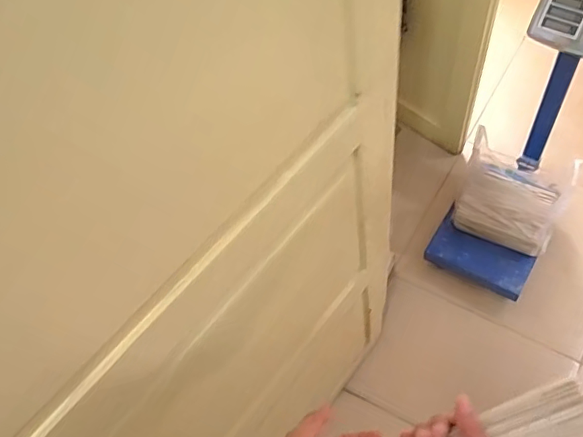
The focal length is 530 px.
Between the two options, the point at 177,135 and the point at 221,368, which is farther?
the point at 221,368

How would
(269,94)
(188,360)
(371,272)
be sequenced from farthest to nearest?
(371,272) → (188,360) → (269,94)

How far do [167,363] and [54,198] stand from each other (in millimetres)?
293

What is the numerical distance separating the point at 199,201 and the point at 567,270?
4.599 feet

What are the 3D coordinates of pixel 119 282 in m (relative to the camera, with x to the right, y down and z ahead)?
(-0.155, 0.060, 0.507)

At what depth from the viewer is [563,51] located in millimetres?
1344

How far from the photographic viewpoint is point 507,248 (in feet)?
5.003

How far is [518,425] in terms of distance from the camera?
1.483 ft

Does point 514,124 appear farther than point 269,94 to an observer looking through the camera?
Yes

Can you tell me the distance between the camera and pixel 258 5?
0.459 metres

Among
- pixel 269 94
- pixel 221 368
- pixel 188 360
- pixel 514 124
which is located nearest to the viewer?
pixel 269 94

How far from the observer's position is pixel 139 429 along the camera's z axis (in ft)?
2.186

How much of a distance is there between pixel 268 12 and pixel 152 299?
297mm

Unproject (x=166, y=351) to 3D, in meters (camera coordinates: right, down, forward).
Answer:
(-0.140, 0.153, 0.622)

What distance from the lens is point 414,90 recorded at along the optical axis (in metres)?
1.747

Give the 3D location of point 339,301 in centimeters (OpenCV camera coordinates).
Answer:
(10.0, 16.8, 106.2)

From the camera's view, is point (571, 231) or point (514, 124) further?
point (514, 124)

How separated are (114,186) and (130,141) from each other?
1.65 inches

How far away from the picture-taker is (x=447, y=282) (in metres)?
1.595

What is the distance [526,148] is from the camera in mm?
1682

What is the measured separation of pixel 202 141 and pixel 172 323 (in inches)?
8.74

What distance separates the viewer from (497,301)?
5.095ft

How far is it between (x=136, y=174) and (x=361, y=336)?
1.001 meters
